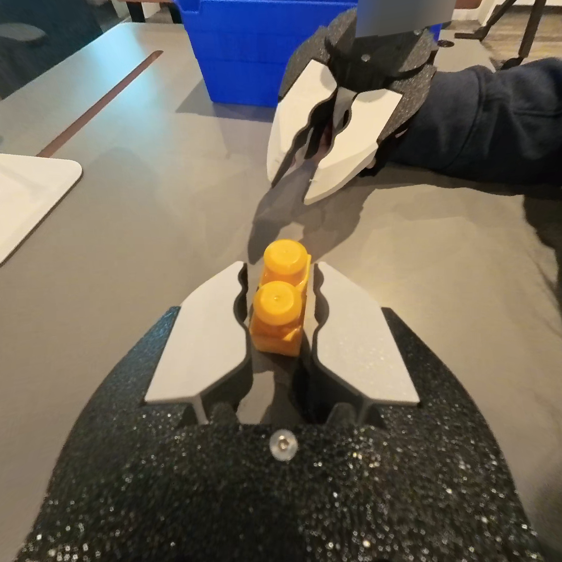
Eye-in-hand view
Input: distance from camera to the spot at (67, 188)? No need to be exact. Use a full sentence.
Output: In camera coordinates, the spot at (67, 188) has a depth of 26 centimeters.
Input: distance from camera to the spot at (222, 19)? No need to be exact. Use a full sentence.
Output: In camera coordinates, the spot at (222, 19) has a depth of 26 centimeters.
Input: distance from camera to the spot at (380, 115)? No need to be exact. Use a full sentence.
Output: In camera coordinates, the spot at (380, 115) has a depth of 15 centimeters.
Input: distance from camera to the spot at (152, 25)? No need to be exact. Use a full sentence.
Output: In camera coordinates, the spot at (152, 25) has a depth of 53 centimeters.
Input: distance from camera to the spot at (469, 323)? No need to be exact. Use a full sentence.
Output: In camera coordinates, the spot at (469, 323) has a depth of 18 centimeters.
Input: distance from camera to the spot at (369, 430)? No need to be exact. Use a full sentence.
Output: In camera coordinates, the spot at (369, 430) has a depth of 5 centimeters.
